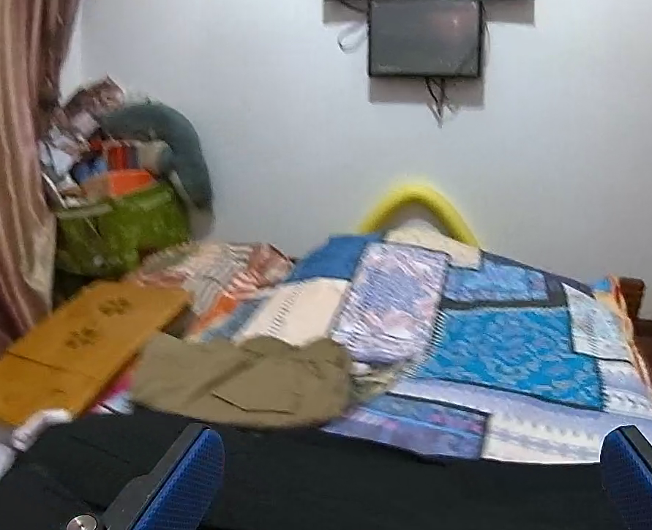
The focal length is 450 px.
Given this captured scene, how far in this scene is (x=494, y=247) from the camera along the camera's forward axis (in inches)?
64.61

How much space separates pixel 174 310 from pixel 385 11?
1.186m

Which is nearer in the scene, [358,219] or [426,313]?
[426,313]

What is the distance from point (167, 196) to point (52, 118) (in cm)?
77.3

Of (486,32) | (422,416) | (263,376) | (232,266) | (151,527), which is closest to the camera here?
(151,527)

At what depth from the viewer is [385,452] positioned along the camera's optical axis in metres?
0.432

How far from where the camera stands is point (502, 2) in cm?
131.1

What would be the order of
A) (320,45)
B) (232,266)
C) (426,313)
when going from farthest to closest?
(320,45) > (232,266) > (426,313)

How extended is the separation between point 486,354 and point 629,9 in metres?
1.446

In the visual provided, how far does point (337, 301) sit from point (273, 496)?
483 mm

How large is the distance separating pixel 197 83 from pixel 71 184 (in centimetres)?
67.8

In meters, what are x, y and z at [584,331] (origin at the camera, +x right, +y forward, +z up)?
(0.397, 0.614, -0.100)

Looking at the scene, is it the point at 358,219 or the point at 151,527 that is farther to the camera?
the point at 358,219

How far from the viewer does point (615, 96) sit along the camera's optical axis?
4.213 ft

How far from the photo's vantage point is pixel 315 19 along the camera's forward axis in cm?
155.5

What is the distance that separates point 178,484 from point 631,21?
1780 mm

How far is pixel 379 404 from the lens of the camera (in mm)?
497

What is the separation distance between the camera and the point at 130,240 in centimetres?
164.1

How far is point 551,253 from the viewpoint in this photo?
157.2 centimetres

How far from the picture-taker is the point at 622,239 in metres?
1.450

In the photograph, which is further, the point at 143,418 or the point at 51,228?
the point at 51,228

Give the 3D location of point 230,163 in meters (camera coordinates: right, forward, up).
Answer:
(-0.411, 1.867, 0.429)

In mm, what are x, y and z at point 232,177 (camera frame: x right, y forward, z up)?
(-406, 1889, 373)
